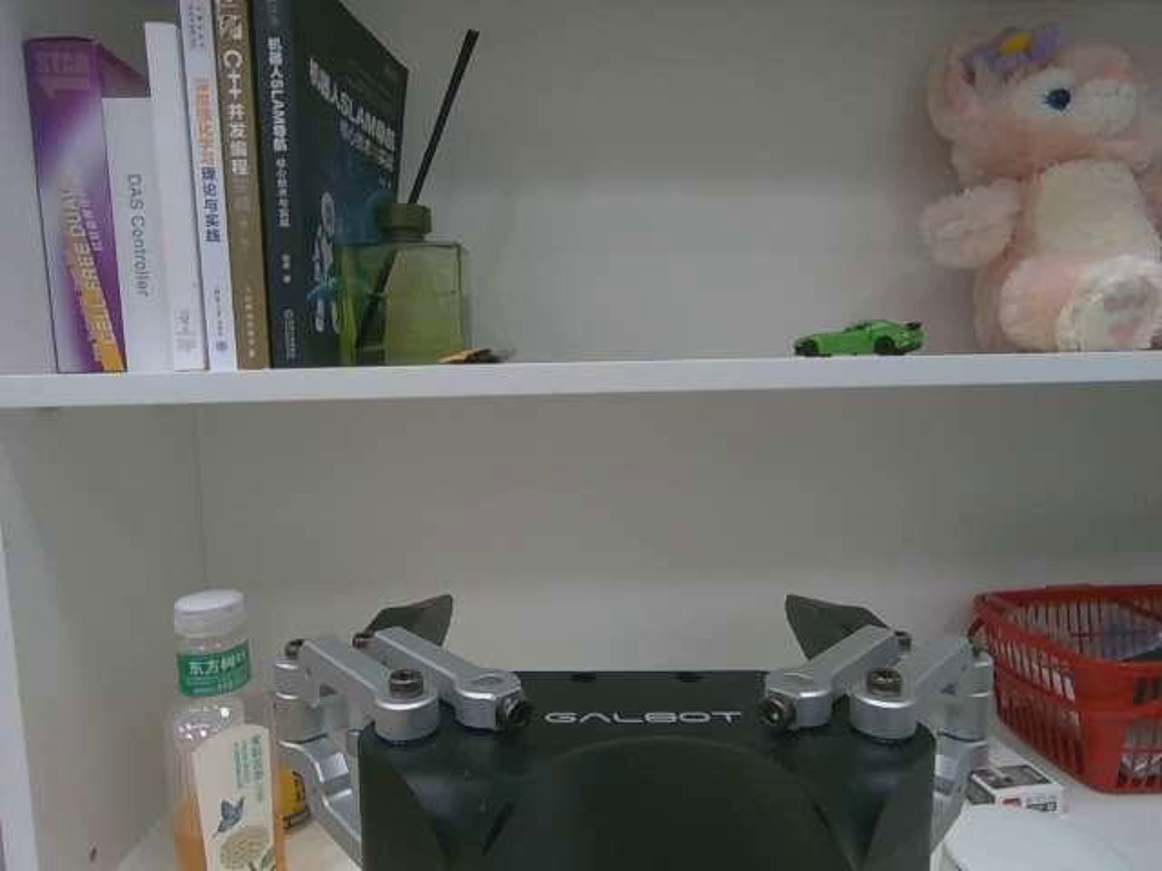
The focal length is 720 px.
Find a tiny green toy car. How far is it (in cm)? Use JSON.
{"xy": [859, 340], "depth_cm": 46.9}
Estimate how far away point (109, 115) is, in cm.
43.8
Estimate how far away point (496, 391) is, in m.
0.41
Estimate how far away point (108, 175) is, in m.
0.44
